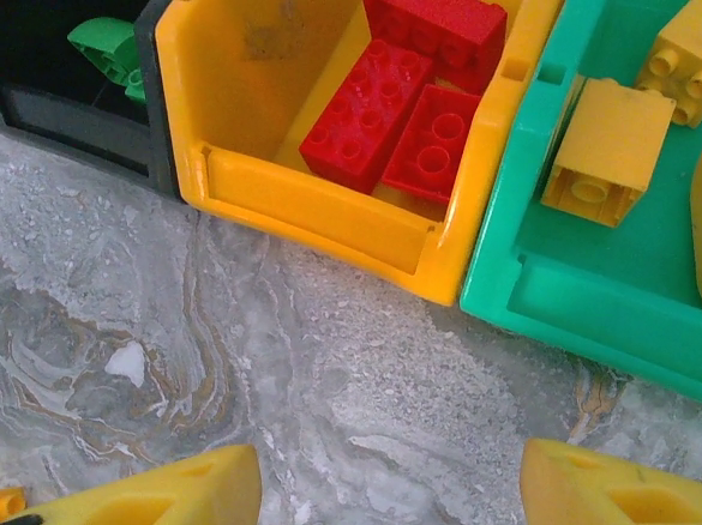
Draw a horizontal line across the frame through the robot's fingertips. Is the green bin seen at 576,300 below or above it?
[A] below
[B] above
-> B
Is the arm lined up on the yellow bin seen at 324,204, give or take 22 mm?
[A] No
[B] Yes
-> A
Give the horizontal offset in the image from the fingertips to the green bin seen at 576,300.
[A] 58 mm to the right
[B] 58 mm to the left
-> A
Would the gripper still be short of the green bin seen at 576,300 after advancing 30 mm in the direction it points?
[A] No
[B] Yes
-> B
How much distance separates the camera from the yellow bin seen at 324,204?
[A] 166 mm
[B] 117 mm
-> A
